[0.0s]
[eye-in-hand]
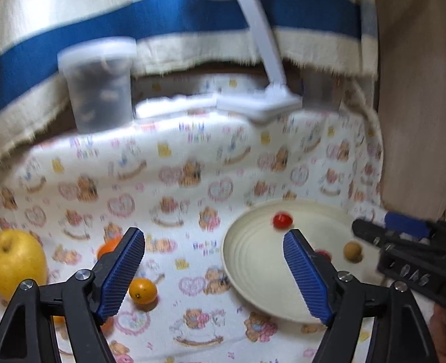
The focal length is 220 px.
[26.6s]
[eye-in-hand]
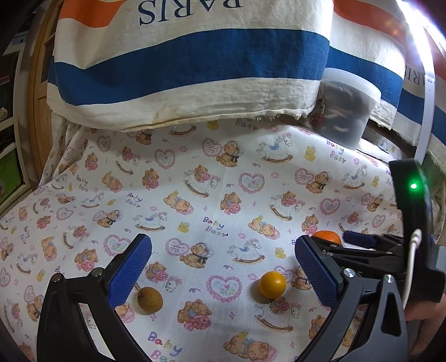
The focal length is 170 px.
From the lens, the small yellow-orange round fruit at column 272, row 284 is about 14 cm away.
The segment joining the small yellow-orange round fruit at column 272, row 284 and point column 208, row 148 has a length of 18 cm.
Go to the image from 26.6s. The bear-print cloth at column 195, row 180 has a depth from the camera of 25 cm.
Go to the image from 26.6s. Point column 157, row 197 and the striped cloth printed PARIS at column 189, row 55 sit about 20 cm from each other.
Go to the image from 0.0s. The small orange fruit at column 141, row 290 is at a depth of 17 cm.
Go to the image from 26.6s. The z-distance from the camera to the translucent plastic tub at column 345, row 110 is 18 cm.
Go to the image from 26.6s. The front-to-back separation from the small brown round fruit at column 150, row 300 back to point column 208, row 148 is 12 cm.
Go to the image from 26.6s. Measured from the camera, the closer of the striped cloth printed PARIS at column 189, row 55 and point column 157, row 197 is the striped cloth printed PARIS at column 189, row 55.
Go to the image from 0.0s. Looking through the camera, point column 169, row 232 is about 28 cm away.
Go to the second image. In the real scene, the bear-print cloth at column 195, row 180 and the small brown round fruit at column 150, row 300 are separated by 18 cm, point to point.
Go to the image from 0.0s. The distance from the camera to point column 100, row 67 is 19 cm.
